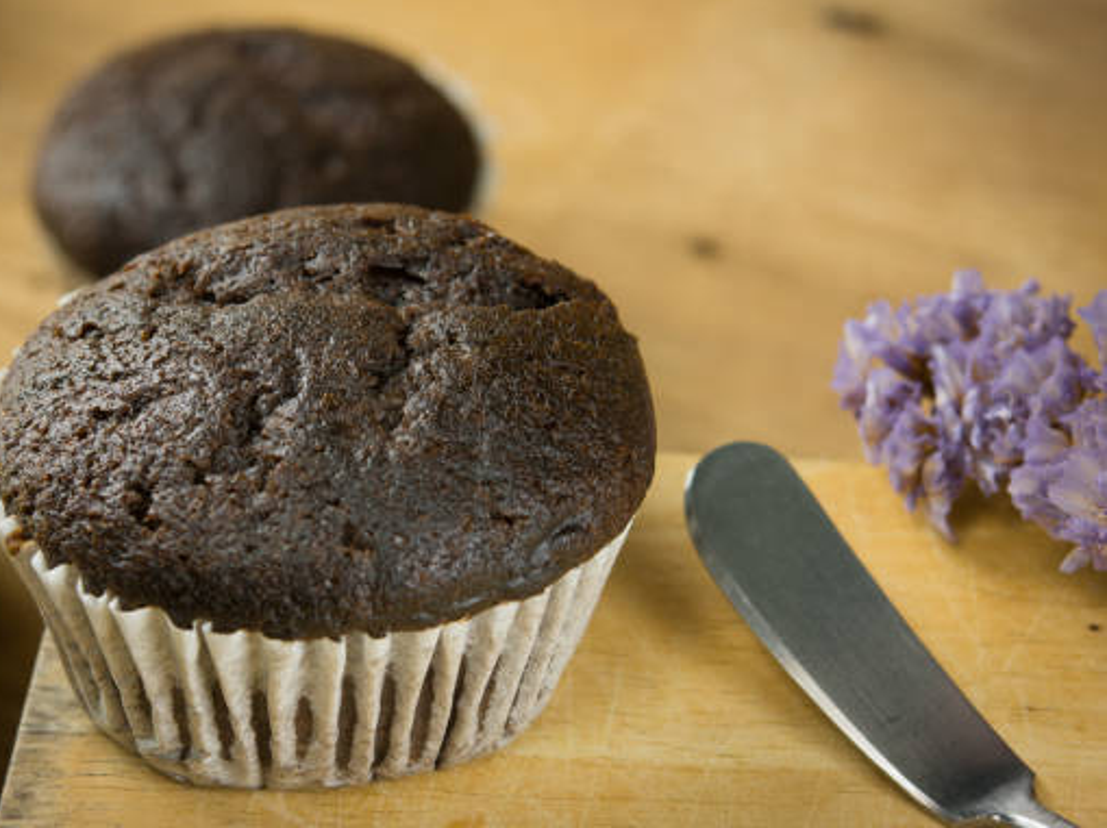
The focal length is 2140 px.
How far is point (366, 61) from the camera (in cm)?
37.9
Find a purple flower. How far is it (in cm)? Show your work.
Position in the image: (962, 385)
Edges: (862, 437), (1105, 309)
Size in the image = sqrt((1105 - 862)**2 + (437 - 309)**2) = 275 px
Actual size ~ 3.3 cm
Distance from the camera = focal length * actual size / size in the image = 2140 * 3.3 / 275 = 25.7 cm
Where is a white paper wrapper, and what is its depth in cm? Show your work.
Position in the image: (303, 681)
Edges: (61, 655), (551, 694)
Size in the image = sqrt((551 - 61)**2 + (694 - 655)**2) = 492 px
Actual size ~ 5.1 cm
Distance from the camera = focal length * actual size / size in the image = 2140 * 5.1 / 492 = 22.2 cm
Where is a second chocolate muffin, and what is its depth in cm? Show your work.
Position in the image: (240, 138)
Edges: (40, 164), (457, 111)
Size in the image = sqrt((457 - 40)**2 + (164 - 111)**2) = 420 px
Actual size ~ 7.2 cm
Distance from the camera = focal length * actual size / size in the image = 2140 * 7.2 / 420 = 36.7 cm
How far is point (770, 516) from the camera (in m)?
0.25
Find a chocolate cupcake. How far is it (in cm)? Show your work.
Position in the image: (318, 492)
Edges: (11, 550), (651, 420)
Size in the image = sqrt((651 - 11)**2 + (550 - 420)**2) = 653 px
Actual size ~ 6.7 cm
Distance from the camera = focal length * actual size / size in the image = 2140 * 6.7 / 653 = 22.0 cm
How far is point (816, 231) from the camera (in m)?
0.41
